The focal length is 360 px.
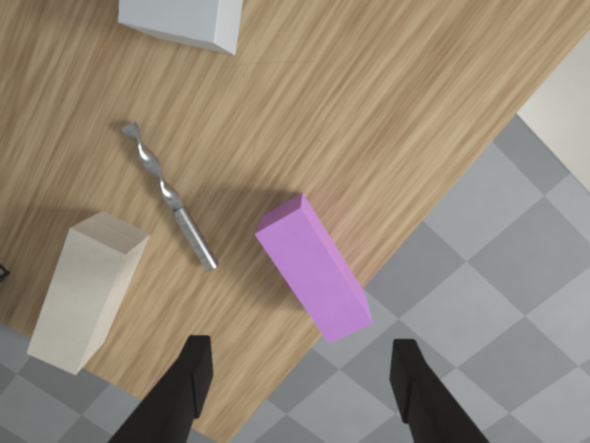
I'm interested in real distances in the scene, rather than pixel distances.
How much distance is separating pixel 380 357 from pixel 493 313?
0.265 ft

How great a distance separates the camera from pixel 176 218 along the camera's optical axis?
8.54 inches

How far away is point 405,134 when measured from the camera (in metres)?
0.204

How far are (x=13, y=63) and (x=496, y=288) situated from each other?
31.9 cm

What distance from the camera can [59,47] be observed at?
19.9cm

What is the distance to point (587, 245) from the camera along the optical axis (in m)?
0.219

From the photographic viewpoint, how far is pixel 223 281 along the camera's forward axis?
9.42 inches

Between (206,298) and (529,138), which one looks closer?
(529,138)

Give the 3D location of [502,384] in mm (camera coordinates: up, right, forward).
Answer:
(-115, 147, 254)

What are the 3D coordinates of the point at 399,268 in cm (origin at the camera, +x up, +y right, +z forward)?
(-3.0, 6.7, 23.0)

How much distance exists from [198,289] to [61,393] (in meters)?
0.150

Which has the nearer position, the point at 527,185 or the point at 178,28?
the point at 178,28

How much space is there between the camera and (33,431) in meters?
0.293

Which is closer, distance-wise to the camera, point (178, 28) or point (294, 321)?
point (178, 28)

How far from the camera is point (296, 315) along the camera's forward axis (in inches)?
9.63

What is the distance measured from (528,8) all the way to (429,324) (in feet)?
0.619

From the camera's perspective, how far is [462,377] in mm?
254
